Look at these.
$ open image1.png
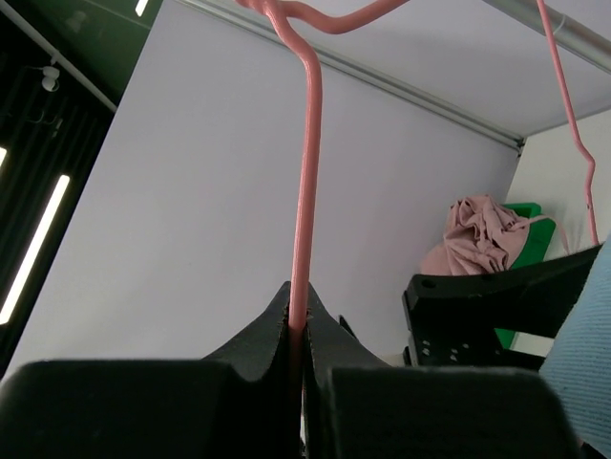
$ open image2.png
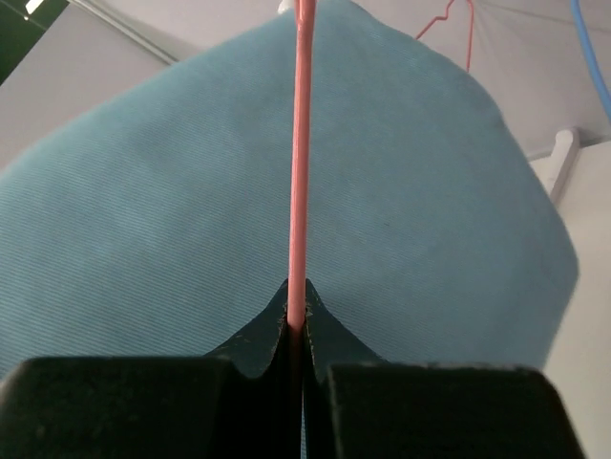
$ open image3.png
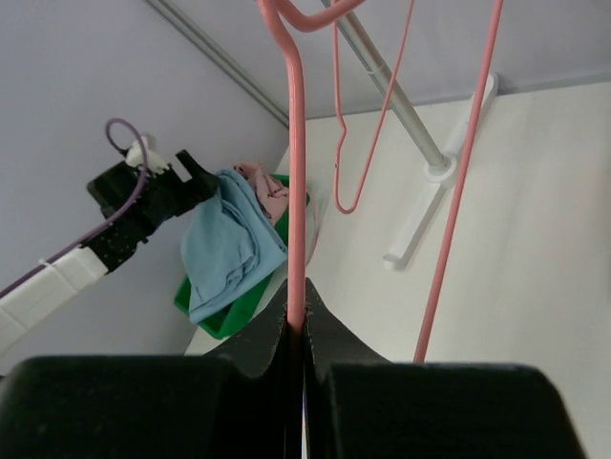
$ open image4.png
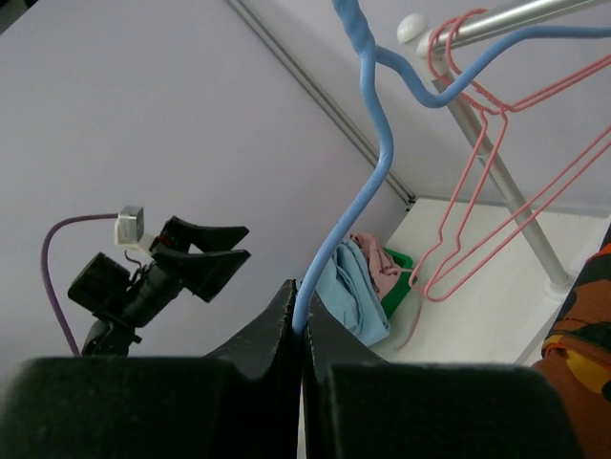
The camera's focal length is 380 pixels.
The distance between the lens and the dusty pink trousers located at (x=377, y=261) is 84 cm.
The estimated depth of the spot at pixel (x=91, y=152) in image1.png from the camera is 281 cm.
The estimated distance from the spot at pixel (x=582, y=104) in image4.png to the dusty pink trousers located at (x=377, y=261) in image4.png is 46 cm.
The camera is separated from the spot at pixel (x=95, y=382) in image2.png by 3 cm.
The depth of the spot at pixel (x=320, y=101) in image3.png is 91 cm.
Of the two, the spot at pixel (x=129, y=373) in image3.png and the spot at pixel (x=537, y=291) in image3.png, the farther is the spot at pixel (x=537, y=291) in image3.png.
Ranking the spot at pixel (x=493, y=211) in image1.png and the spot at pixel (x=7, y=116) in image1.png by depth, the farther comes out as the spot at pixel (x=7, y=116) in image1.png.
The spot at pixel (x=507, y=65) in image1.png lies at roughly 70 cm from the camera.
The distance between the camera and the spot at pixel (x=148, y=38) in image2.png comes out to 89 cm.
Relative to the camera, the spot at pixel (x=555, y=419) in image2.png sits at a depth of 3 cm.
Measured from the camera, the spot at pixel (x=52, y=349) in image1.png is 84 cm away.
